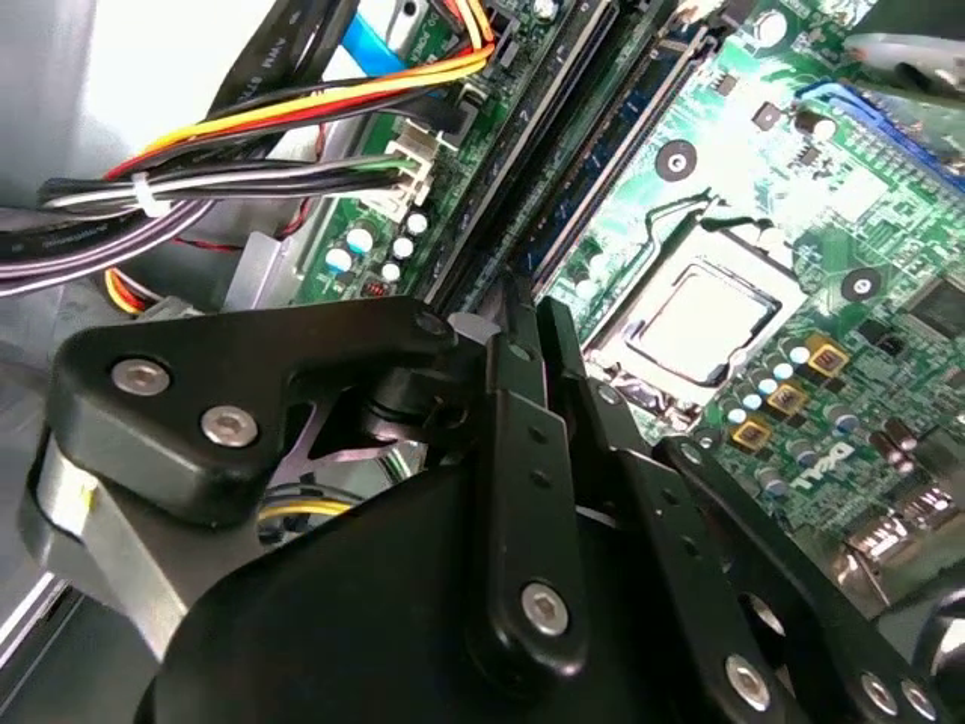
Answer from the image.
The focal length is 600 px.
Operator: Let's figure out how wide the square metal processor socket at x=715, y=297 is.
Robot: It's about 56 mm across.
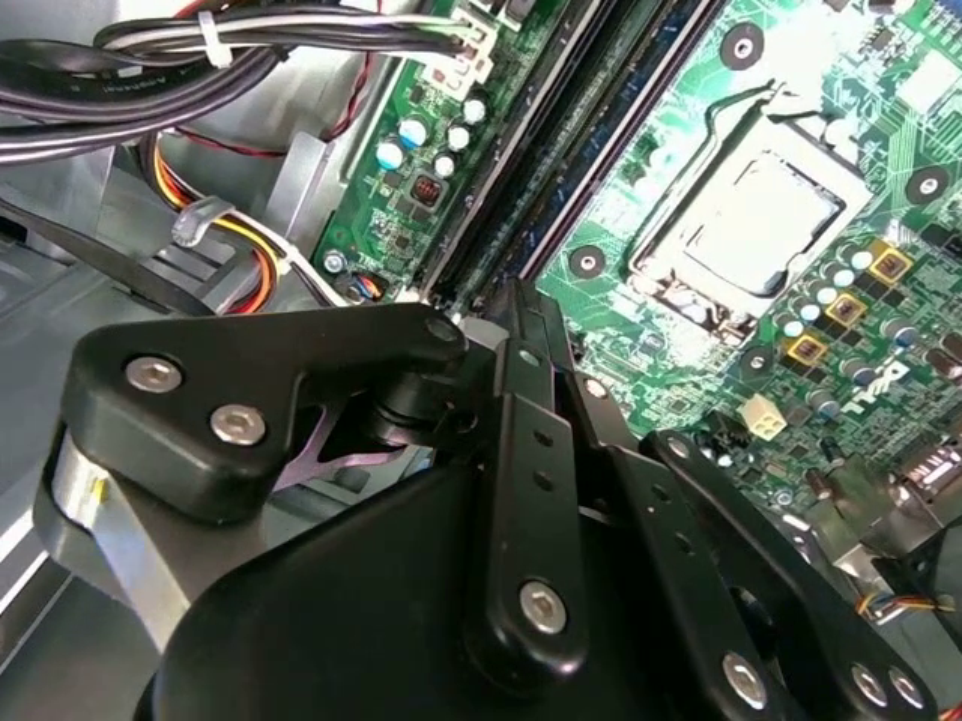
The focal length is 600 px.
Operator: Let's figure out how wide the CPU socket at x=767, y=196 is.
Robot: It's about 52 mm across.
